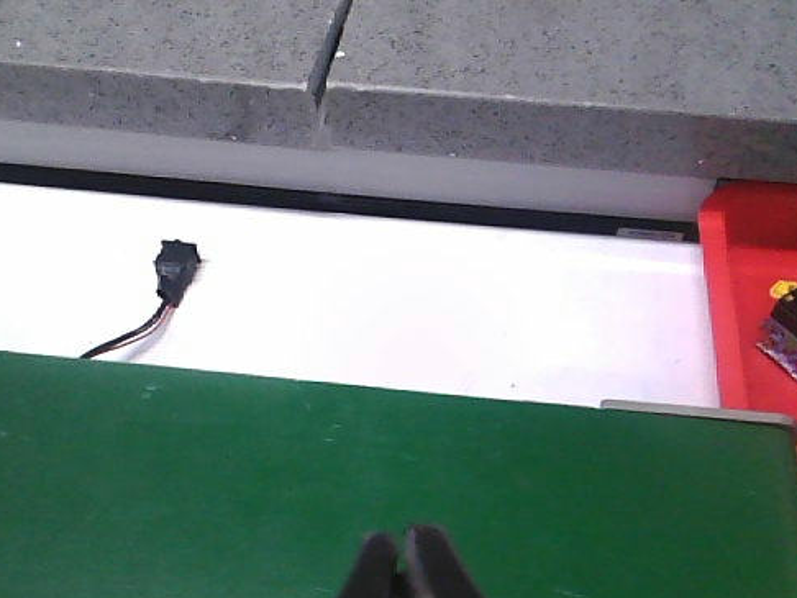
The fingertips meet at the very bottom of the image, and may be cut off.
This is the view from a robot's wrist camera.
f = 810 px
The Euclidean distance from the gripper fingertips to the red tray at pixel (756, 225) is 16.2in.
